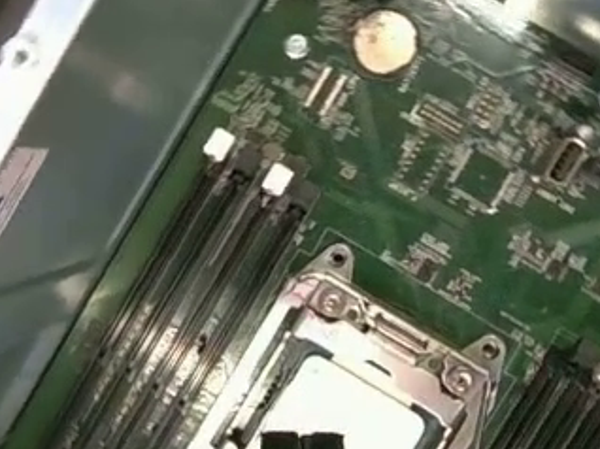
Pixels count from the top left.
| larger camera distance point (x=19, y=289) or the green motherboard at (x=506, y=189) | the green motherboard at (x=506, y=189) |
